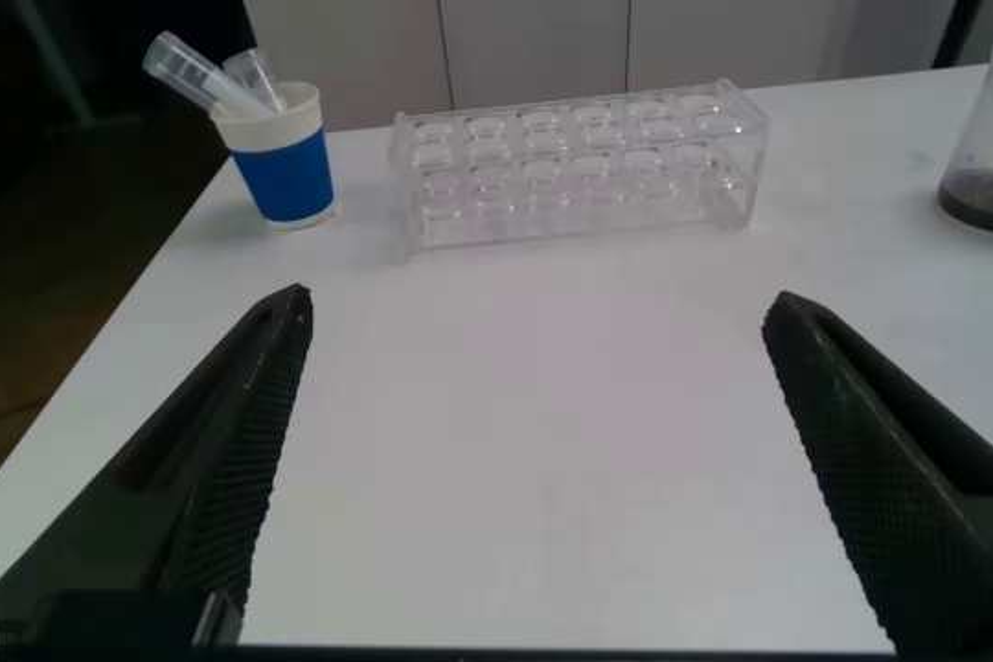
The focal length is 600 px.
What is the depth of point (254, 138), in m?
0.409
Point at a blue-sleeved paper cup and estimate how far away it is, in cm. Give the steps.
Location: (274, 144)
Opposite edges: (270, 117), (308, 225)
Span in pixels = sqrt((308 - 270)**2 + (225 - 117)**2) = 114 px
True span ~ 8.6 cm
Depth = focal length * true span / span in pixels = 600 * 8.6 / 114 = 45.3 cm
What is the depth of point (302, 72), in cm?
112.8
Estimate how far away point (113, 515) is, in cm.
6.9
